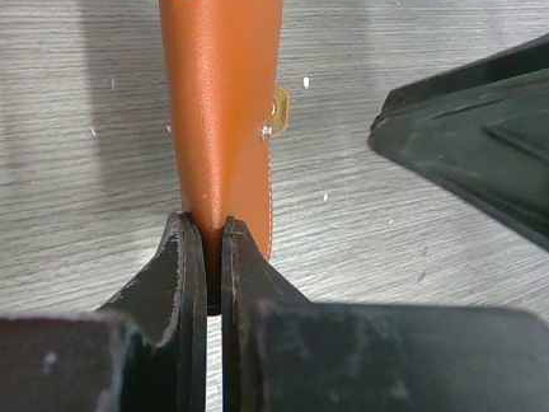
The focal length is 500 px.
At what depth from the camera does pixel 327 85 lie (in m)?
0.27

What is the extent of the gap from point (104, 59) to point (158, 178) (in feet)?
0.19

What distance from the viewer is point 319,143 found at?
10.61 inches

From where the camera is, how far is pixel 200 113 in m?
0.13

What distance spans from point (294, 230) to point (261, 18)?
137mm

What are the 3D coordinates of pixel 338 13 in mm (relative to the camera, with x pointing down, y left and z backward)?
(-105, -35, -270)

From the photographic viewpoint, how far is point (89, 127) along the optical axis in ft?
0.68

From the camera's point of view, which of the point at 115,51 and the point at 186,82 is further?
the point at 115,51

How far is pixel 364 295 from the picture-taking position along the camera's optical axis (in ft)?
0.96

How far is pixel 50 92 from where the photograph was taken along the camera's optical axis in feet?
0.65

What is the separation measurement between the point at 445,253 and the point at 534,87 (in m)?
0.19

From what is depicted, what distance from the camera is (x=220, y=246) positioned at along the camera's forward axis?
0.425 feet

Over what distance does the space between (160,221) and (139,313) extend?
15.0cm

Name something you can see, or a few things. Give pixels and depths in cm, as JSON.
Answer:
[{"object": "leather", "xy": [224, 80], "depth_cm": 13.2}]

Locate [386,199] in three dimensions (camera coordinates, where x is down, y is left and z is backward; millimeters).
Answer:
(-5, -64, -297)

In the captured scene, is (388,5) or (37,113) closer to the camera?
(37,113)

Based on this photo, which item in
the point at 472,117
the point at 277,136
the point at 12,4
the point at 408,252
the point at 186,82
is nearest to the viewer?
the point at 186,82

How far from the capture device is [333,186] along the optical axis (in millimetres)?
276
